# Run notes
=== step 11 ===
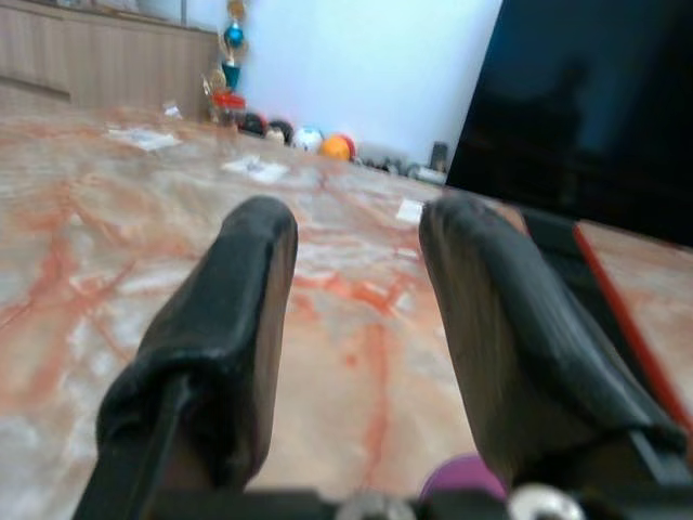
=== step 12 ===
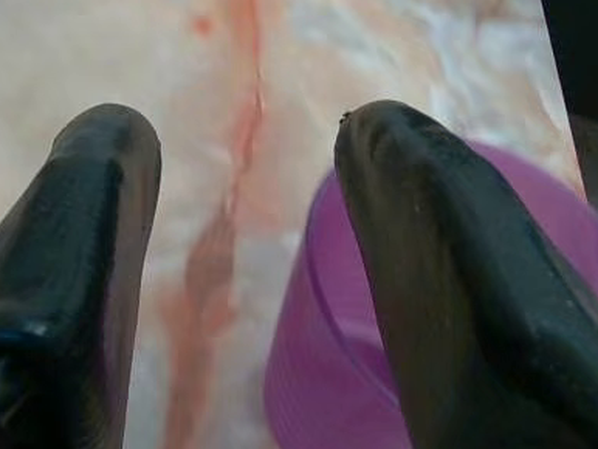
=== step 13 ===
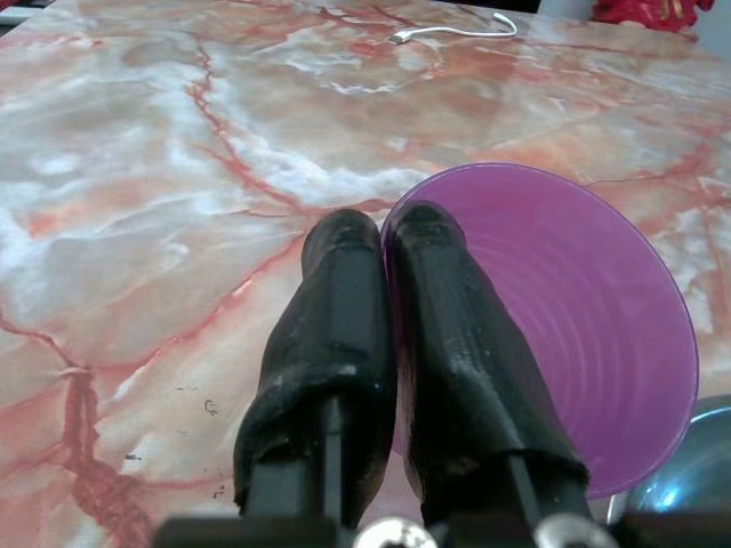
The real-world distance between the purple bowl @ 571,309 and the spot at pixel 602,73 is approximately 20.8 in.
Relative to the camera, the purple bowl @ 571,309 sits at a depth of 5.6 in.
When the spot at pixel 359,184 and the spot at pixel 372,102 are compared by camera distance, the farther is the spot at pixel 372,102.
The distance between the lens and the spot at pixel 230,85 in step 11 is 56.9 in.
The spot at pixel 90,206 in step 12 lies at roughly 2.5 in from the camera.
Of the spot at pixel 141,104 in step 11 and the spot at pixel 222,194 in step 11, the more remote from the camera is the spot at pixel 141,104 in step 11.
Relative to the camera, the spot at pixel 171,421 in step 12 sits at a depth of 6.9 in.
